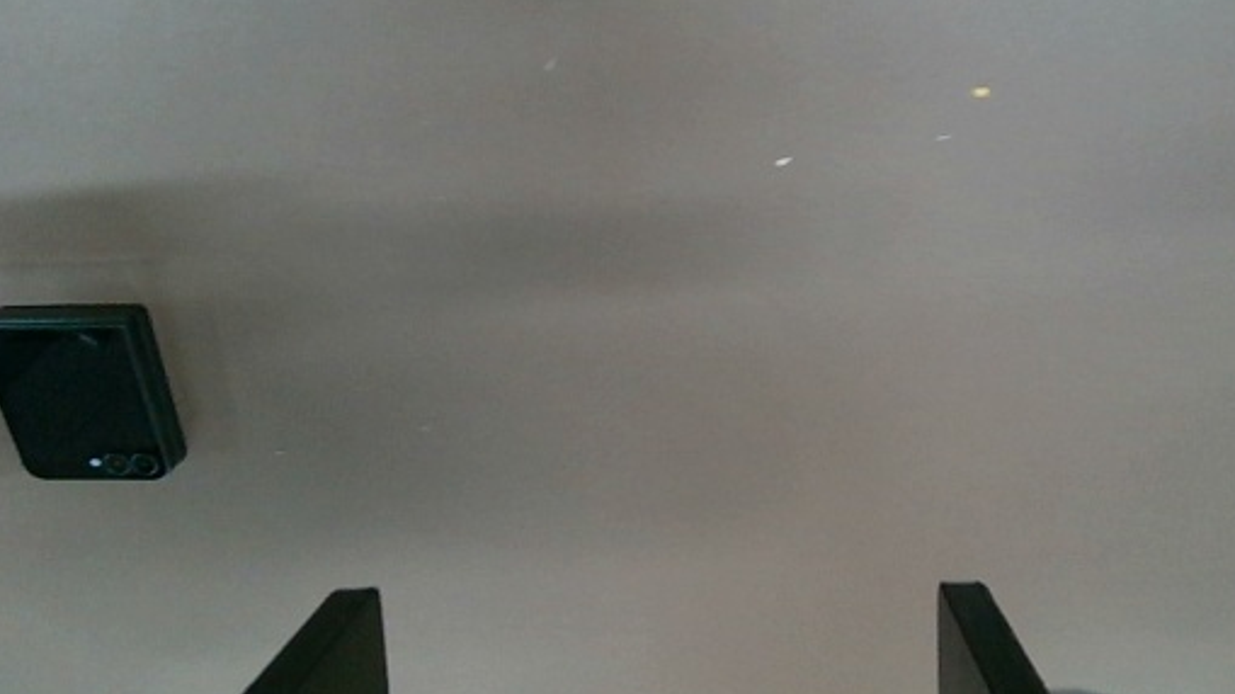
Prompt: What distance is the phone at <76, 389> from the camera at? A rough figure will do.
Response: 41cm

Prompt: Let me know whether the phone at <76, 389> exceeds 16cm in width. Reply YES or NO.
Response: NO

